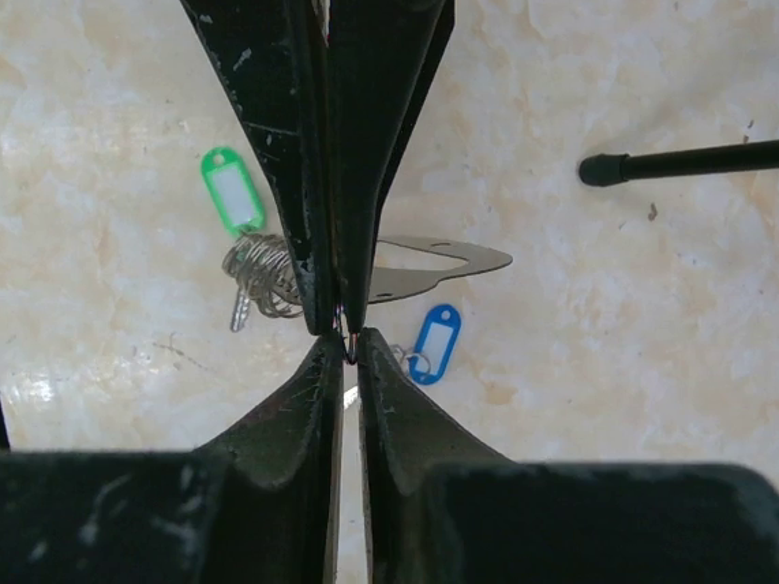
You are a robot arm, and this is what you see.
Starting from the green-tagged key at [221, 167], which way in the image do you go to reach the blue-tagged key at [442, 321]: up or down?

down

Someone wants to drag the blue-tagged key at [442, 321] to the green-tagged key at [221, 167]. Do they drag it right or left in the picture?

left

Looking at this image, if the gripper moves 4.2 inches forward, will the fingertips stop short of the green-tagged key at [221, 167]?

Yes

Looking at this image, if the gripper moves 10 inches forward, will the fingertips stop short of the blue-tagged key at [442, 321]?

No

